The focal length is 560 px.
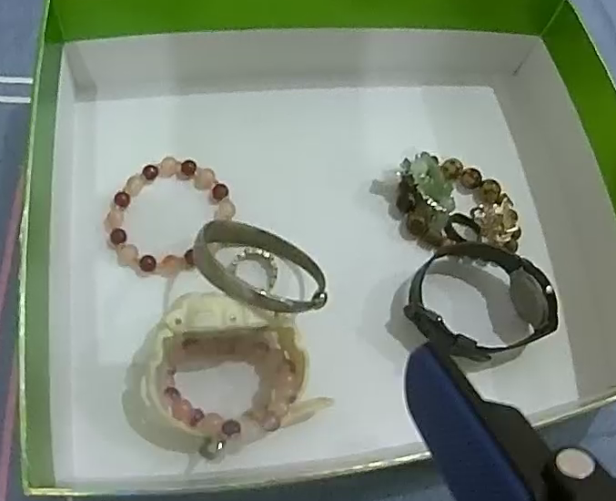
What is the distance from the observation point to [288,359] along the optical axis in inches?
8.65

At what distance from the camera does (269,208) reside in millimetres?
260

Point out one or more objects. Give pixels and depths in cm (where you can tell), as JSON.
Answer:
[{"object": "black watch", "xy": [479, 302], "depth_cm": 26.4}, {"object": "pink bead bracelet", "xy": [172, 214]}, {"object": "silver bangle", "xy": [260, 266]}]

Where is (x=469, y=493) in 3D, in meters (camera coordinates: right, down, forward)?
(0.030, 0.042, 0.089)

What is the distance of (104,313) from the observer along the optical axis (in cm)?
22.8

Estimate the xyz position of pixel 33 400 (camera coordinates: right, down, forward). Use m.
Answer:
(-0.083, 0.049, 0.154)

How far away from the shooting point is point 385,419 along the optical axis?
23.6 cm

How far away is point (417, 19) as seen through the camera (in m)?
0.261

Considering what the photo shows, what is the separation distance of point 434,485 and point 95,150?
0.224m

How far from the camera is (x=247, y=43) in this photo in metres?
0.255

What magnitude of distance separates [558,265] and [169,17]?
0.232m

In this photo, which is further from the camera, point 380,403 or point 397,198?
point 397,198

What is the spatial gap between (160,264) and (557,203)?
211mm

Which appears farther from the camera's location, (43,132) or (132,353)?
(132,353)

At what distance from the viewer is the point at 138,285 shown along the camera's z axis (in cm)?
23.6

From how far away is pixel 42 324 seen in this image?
17.6 cm

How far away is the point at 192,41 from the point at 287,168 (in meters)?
0.076

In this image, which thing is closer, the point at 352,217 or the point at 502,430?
the point at 502,430
